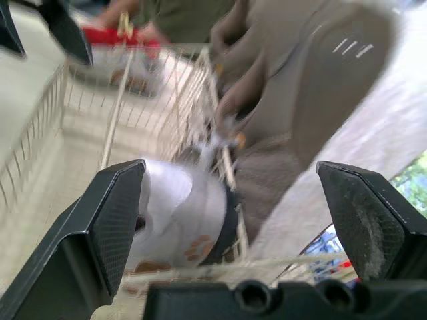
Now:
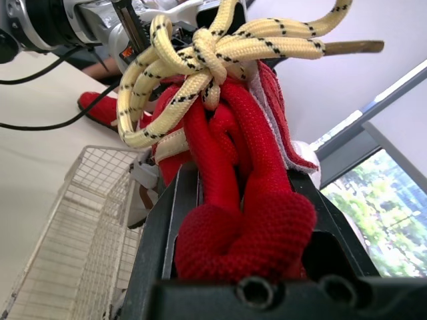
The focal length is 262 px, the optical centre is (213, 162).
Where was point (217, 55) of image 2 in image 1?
moved
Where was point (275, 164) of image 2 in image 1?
moved
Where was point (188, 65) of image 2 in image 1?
moved
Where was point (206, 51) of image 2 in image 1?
moved
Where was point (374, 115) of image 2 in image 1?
out of view
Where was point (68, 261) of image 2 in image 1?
[71, 187]
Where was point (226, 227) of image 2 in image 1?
moved
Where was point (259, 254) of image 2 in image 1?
moved
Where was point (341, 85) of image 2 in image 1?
out of view
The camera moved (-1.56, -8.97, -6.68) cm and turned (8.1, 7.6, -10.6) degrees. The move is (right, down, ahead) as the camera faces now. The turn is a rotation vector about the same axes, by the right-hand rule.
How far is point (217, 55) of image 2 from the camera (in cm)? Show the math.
Match in image 1: it moved, so can't triangulate
Estimated depth ≈ 7.2 cm
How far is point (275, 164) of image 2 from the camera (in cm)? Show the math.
Match in image 1: it moved, so can't triangulate
Estimated depth ≈ 6.8 cm
